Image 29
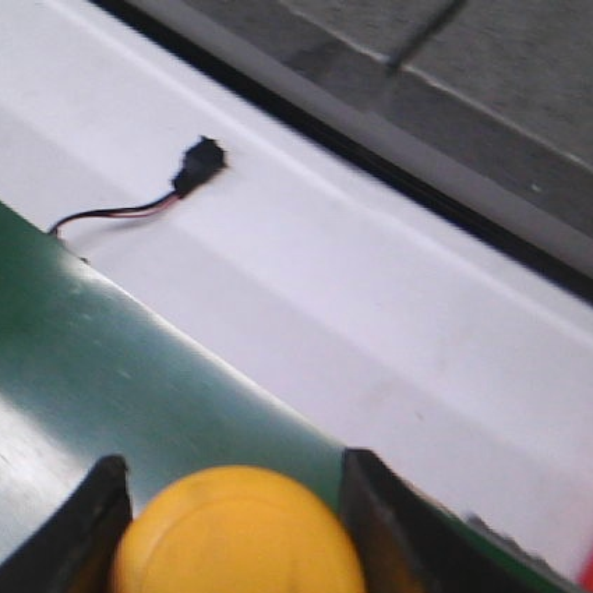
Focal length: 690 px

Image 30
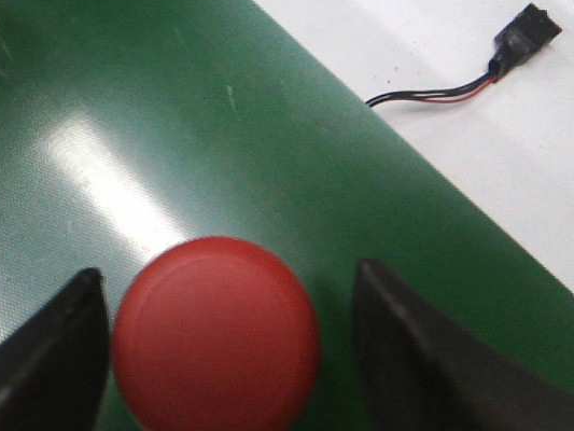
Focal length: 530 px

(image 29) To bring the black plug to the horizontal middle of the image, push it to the right.
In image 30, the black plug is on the right.
